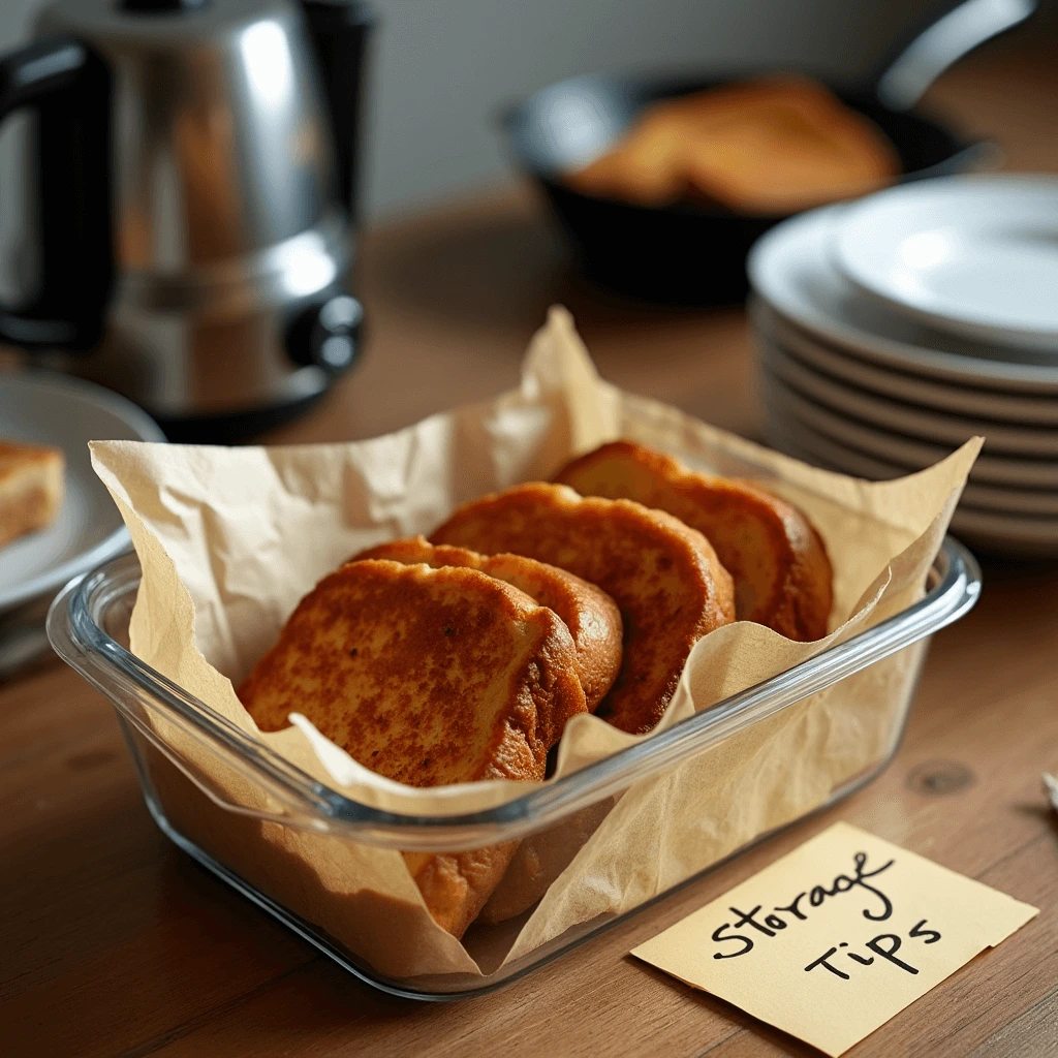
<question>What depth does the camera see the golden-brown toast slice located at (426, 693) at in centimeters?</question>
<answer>55.4</answer>
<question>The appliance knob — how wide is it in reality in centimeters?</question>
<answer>3.4</answer>
